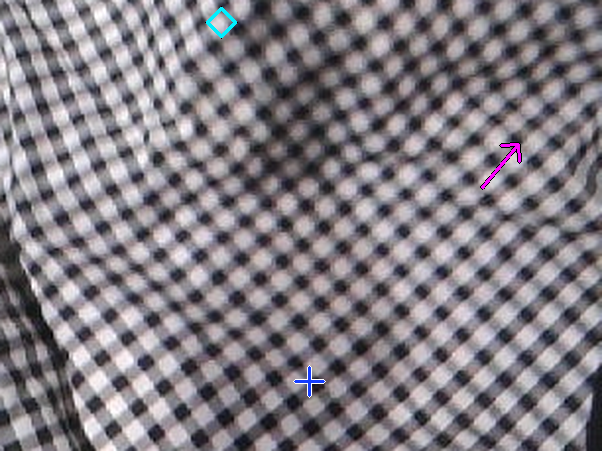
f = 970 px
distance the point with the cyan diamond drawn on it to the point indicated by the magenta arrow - 0.229m
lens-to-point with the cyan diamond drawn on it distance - 0.679m
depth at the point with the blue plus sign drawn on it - 0.658m
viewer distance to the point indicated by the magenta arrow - 0.707m
